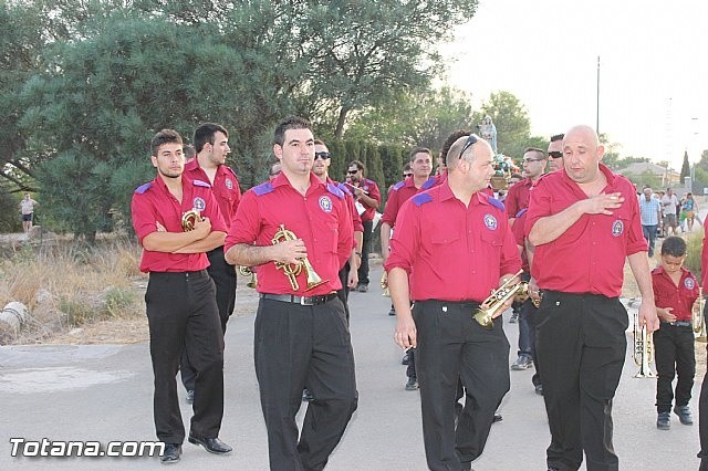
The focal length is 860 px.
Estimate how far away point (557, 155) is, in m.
7.414
